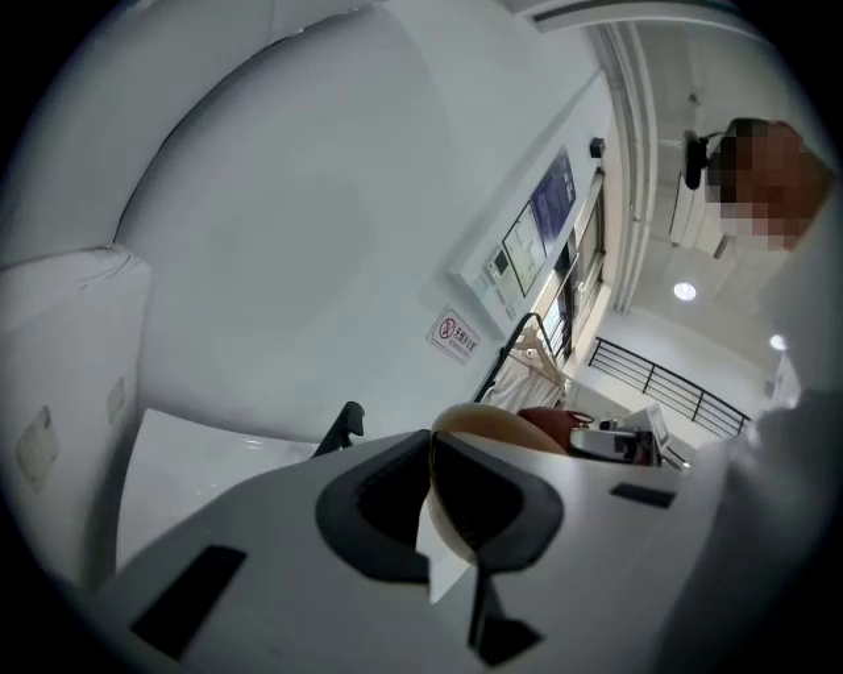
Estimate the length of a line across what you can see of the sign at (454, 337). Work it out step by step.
Actual span ≈ 10.8 cm
Opposite edges: (445, 350), (464, 323)
Apparent span = √((464 - 445)² + (350 - 323)²) = 33 px
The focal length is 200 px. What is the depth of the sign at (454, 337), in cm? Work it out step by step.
Depth = focal length × actual span / apparent span = 200 × 10.8 / 33 = 65.5 cm
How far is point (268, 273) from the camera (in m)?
0.266
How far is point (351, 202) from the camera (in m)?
0.302
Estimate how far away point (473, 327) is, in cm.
67.8
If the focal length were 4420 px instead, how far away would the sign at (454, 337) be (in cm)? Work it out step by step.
Depth = focal length × actual span / apparent span = 4420 × 10.8 / 33 = 1446.5 cm
